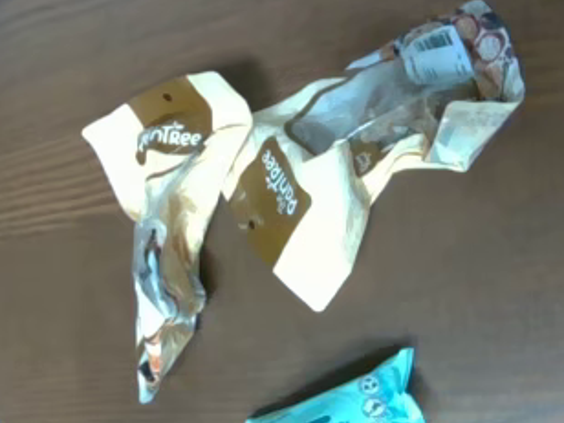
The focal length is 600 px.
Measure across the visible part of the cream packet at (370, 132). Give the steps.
Physical size ≈ 22.0 cm
Endpoints: (254, 246), (492, 14)
Size in pixels = √((492 − 254)² + (246 − 14)²) = 332 px
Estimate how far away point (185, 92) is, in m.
0.42
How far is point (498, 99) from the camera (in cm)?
36.1
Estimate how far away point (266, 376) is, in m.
0.41
